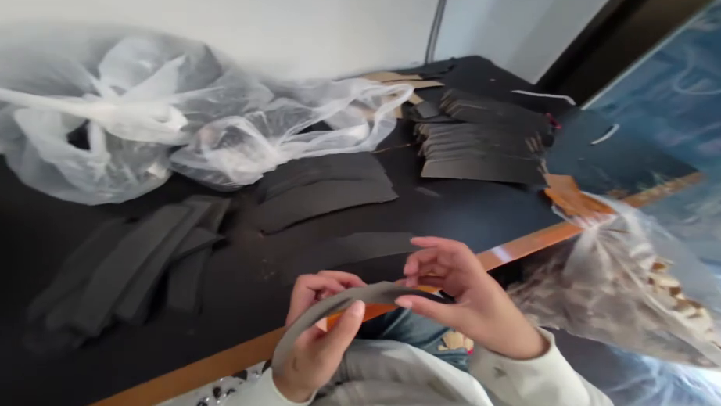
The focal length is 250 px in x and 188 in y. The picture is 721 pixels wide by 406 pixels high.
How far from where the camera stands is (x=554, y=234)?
0.386 metres

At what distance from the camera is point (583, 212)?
0.413 metres

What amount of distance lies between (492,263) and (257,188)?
374 mm

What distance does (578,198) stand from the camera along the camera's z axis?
1.415 feet

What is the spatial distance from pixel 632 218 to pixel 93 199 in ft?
2.647

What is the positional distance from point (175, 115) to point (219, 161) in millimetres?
83

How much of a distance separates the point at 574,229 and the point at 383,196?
0.282m

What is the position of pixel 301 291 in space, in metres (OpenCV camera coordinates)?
(-0.051, 0.100, 0.206)

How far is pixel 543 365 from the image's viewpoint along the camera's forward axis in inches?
8.14

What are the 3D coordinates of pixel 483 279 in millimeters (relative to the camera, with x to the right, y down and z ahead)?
(103, 86, 221)

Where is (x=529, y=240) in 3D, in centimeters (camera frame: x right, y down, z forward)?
(23.7, 7.0, 37.7)

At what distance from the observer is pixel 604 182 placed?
1.509 feet

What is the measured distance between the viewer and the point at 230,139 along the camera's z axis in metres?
0.306

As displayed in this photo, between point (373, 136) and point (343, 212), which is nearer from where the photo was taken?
point (343, 212)

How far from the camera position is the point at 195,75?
1.101 feet

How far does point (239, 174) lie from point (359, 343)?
14.02 inches

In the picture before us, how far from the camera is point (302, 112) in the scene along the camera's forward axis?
35.6 centimetres

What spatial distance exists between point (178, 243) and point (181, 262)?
0.031m

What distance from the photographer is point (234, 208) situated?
1.208ft
